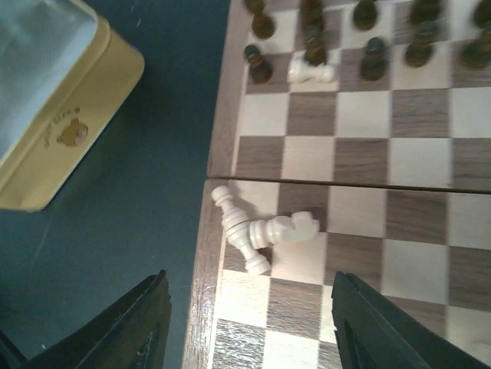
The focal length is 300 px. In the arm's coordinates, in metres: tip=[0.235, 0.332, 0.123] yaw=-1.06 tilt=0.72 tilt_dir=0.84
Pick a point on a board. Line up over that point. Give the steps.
Board: pixel (226, 115)
Where the gripper would land: (291, 273)
Offset right in the picture ≈ -0.041 m
Offset up in the picture ≈ 0.105 m
Picture right, in the arm's axes = (cos(yaw), sin(yaw)) = (cos(-1.06), sin(-1.06)) = (0.489, -0.872)
Picture up, in the arm's axes = (-sin(yaw), cos(yaw)) = (0.872, 0.489)
Move = offset right × picture right + offset up × picture up = -0.041 × (0.489, -0.872) + 0.105 × (0.872, 0.489) = (0.072, 0.087) m
Target = tip + move = (0.235, 0.332) + (0.072, 0.087) = (0.307, 0.419) m
Distance to move = √(0.072² + 0.087²) = 0.113 m
Lined up before moving (within 0.02 m)? 0.113 ≥ 0.02, so no
